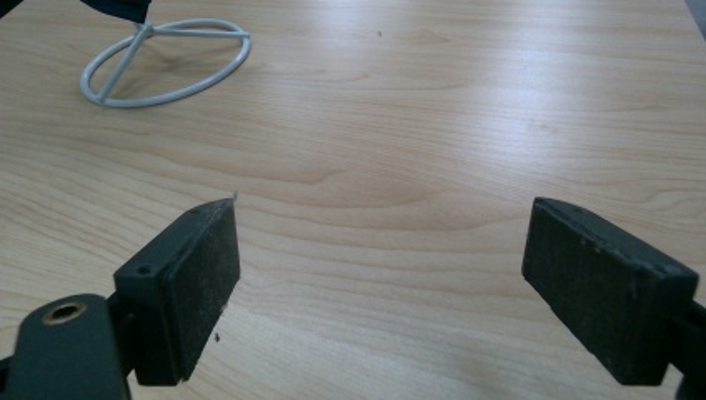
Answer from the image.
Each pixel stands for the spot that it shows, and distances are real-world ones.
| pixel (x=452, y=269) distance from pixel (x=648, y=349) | 8.7 cm |
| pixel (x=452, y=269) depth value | 15.2 cm |
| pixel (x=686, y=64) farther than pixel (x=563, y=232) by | 14.7 cm |
